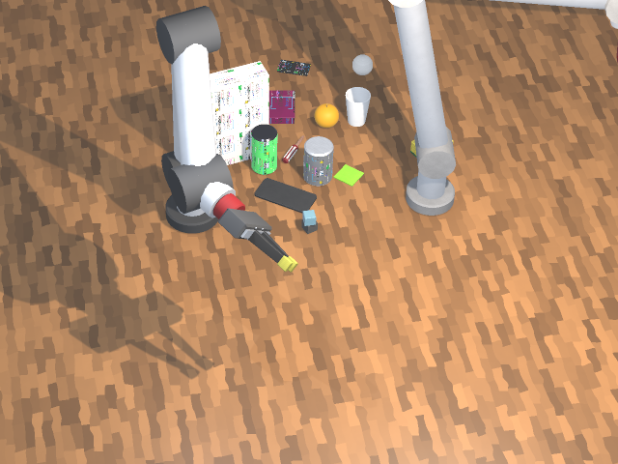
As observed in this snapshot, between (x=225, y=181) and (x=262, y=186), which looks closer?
(x=225, y=181)

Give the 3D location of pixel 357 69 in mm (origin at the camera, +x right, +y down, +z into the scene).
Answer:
(133, -444, 4203)

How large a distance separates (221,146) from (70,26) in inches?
28.63

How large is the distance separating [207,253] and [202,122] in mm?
498

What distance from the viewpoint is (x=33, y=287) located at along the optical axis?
3.664m

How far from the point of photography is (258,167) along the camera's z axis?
12.906ft

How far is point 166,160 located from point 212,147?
365 millimetres

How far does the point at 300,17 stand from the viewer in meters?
4.409

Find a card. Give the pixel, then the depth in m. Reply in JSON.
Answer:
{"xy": [294, 68], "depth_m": 4.250}

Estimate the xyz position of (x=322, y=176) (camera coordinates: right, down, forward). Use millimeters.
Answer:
(33, -140, 3900)

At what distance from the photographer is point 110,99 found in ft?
13.598

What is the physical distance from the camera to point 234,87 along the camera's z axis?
3.796 metres

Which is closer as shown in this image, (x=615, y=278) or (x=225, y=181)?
(x=225, y=181)

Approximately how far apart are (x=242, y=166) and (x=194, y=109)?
0.633 m

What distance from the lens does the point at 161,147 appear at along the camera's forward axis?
158.10 inches

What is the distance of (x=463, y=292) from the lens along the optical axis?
12.085 ft

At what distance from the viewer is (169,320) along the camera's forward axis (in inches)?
141.80

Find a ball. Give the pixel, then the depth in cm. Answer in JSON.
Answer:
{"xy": [362, 65], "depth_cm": 419.5}

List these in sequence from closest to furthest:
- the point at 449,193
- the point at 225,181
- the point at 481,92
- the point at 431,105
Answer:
1. the point at 225,181
2. the point at 431,105
3. the point at 449,193
4. the point at 481,92
